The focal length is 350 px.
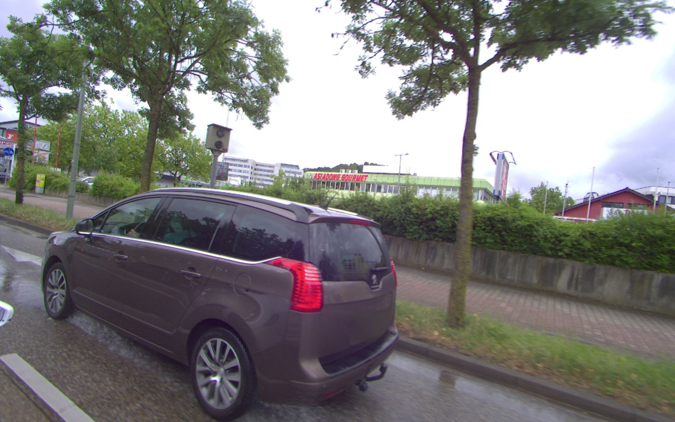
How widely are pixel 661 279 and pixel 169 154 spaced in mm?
60508

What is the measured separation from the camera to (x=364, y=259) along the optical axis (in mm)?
2311

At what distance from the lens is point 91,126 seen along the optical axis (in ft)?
141

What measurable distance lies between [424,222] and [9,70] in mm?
16368

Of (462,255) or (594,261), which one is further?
(594,261)

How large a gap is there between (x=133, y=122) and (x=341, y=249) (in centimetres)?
5268

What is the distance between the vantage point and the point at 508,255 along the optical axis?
32.5 feet

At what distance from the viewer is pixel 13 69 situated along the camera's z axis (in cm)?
1233

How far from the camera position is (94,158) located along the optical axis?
4594 centimetres

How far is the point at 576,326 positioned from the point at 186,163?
184 ft

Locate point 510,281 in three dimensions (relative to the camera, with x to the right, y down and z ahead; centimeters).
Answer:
(487, 165, 984)

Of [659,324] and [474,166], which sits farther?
[659,324]

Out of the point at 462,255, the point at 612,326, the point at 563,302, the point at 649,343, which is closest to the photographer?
the point at 462,255

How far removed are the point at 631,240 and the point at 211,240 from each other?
32.1 feet

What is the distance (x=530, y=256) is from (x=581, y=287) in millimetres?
1351

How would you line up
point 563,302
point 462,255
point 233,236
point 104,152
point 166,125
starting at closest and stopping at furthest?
point 233,236, point 462,255, point 563,302, point 166,125, point 104,152

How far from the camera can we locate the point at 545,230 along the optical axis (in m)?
9.26

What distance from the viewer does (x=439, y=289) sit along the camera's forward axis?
814 cm

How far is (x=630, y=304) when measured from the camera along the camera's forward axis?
8436mm

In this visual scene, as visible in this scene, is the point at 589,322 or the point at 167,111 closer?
the point at 589,322

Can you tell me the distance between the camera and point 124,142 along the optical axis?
42.8m

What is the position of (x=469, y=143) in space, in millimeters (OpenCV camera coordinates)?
(1878, -1062, 4997)

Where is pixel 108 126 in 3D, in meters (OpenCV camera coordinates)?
(-28.43, -11.19, 42.69)
